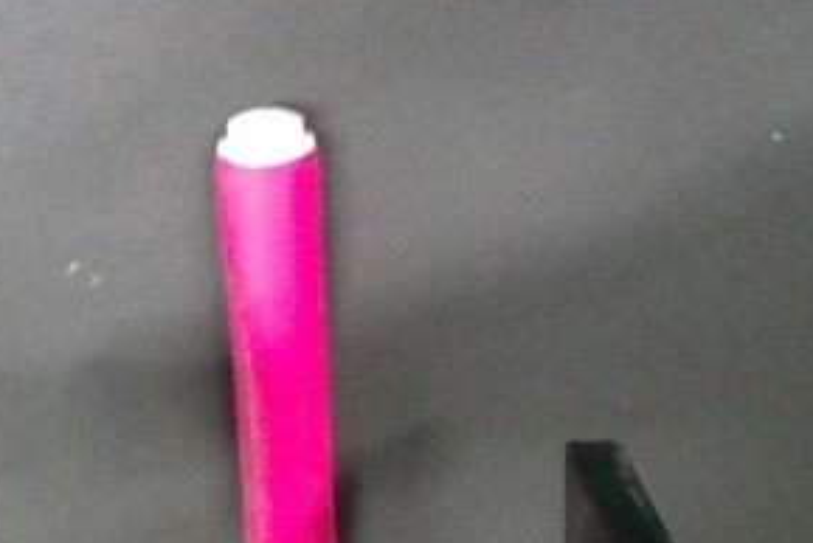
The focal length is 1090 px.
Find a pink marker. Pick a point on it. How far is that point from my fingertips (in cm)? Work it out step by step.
Where the fingertips would meet: pixel (280, 525), depth ≈ 16.4 cm
Pink marker: pixel (268, 164), depth ≈ 17.0 cm
Ahead = object depth - fingertip depth = 17.0 - 16.4 = 0.6 cm
Right of the fingertips ≈ -0.2 cm
Down from the fingertips ≈ -5.4 cm
Total distance = sqrt(ahead^2 + right^2 + down^2) = sqrt(0.6^2 + (-0.2)^2 + (-5.4)^2) = 5.4 cm
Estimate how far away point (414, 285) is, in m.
0.185
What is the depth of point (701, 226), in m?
0.184
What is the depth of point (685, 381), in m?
0.191
